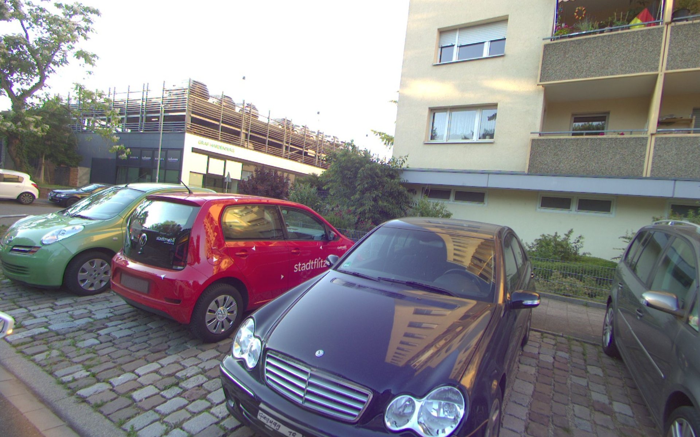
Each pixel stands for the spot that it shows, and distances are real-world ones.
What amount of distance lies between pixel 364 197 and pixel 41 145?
3045cm

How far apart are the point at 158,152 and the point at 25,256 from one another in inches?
1100

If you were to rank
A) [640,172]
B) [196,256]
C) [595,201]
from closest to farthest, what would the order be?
[196,256] < [640,172] < [595,201]

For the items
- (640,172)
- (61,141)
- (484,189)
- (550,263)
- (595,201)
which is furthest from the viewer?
(61,141)

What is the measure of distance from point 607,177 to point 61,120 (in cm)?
3681

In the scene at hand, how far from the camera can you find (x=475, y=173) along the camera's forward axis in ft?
37.7

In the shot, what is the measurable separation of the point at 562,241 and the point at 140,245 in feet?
36.4

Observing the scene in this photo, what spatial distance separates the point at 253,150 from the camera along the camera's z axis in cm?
3293

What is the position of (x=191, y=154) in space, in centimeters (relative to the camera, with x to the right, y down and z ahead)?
(-1251, -552, 2806)

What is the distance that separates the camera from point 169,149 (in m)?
28.5

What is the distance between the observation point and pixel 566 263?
29.5 feet

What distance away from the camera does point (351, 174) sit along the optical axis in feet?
41.7

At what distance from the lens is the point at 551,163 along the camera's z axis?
419 inches

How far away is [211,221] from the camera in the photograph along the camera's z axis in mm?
3670

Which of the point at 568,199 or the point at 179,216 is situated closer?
the point at 179,216

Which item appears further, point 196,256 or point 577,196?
point 577,196

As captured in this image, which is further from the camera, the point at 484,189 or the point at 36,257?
the point at 484,189

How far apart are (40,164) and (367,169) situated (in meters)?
30.9

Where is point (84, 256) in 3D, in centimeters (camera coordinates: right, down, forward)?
(-354, 36, 476)

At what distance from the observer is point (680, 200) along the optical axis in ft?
30.7

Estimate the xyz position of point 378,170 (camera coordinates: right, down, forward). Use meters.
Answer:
(0.90, -1.88, 12.21)

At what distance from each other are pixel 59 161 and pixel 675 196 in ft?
124

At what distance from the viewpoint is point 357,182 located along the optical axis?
501 inches
